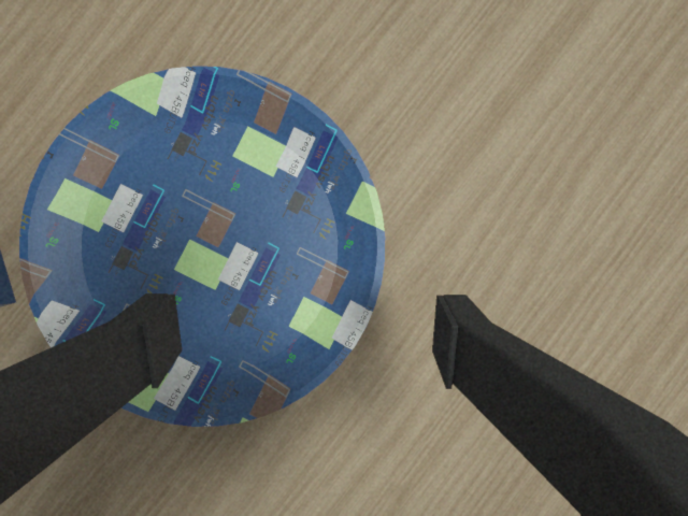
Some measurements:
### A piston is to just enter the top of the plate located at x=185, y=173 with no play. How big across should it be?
0.14 m

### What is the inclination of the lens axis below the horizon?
87°

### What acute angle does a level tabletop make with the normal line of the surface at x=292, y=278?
90°

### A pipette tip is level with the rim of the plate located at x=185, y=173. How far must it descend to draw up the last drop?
0.01 m

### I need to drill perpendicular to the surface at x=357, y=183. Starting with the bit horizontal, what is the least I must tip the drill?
59°

